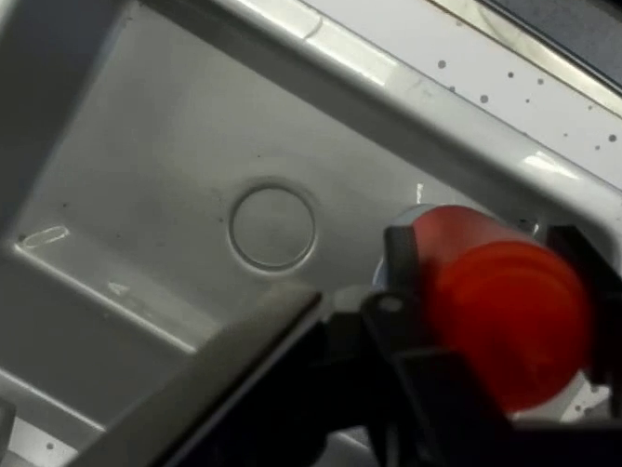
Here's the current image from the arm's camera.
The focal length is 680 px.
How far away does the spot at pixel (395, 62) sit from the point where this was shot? 231 mm
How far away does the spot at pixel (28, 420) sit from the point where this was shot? 269 mm
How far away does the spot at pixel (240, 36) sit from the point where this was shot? 306 mm
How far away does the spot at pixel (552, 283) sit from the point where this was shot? 130 mm
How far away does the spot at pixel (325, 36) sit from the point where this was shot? 233 mm
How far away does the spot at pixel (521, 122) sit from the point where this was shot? 231 mm
